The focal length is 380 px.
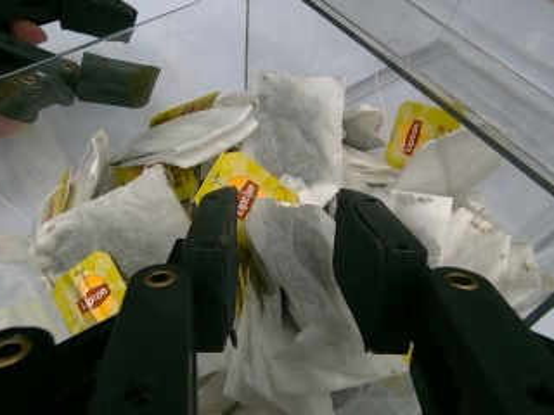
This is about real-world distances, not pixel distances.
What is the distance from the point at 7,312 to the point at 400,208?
5.41 inches

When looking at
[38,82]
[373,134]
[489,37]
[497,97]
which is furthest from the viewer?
[489,37]

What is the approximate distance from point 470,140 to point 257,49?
0.765ft

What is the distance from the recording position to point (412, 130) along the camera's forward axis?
15.6 cm

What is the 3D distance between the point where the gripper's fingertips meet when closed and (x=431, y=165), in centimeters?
5.5

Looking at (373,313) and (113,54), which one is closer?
(373,313)

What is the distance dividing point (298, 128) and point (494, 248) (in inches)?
2.96

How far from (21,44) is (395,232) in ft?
0.532

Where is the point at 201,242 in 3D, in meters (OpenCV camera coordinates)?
(-0.015, 0.007, 0.074)

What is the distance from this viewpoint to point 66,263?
0.127 meters

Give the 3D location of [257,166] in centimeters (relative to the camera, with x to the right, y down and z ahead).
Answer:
(-0.6, -1.2, 11.3)

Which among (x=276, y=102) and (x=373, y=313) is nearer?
(x=373, y=313)

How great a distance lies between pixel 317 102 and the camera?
0.148 meters

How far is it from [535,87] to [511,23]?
8.0 cm

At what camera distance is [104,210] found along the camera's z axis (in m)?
0.123

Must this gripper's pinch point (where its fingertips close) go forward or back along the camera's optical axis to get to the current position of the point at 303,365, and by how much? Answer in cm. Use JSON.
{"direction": "back", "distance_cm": 2.3}

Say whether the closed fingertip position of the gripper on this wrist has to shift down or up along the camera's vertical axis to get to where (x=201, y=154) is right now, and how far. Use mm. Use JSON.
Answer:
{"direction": "up", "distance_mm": 23}

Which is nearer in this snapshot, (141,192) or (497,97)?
(141,192)

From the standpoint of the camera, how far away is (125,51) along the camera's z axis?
0.517 feet

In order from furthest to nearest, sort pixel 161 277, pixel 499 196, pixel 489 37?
pixel 489 37 > pixel 499 196 > pixel 161 277

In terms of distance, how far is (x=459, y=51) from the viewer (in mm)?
296

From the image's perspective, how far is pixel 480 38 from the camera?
31.0cm

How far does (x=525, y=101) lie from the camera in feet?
0.899

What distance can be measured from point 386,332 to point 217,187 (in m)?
0.060

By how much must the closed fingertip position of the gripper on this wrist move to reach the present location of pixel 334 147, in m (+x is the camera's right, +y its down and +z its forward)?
(0.019, -0.028, 0.025)

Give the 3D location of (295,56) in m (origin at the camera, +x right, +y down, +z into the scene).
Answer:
(0.015, -0.124, 0.310)

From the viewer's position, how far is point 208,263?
0.237 feet
